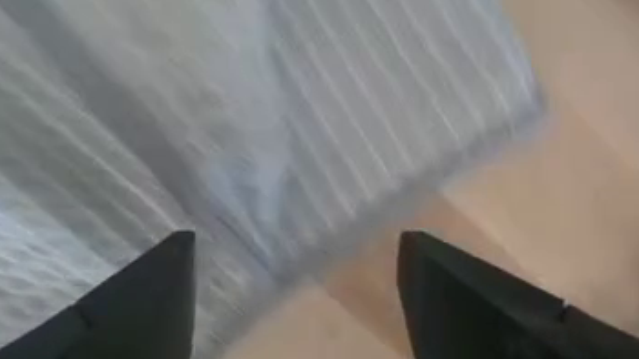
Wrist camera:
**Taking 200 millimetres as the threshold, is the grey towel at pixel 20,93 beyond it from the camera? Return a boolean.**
False

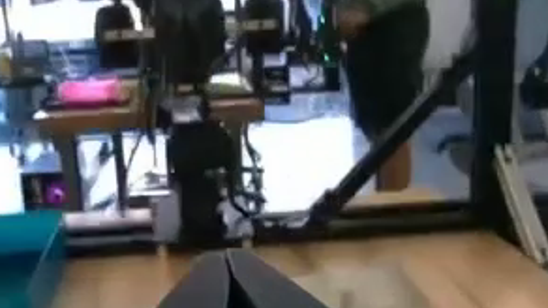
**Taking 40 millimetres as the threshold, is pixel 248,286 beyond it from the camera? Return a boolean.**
True

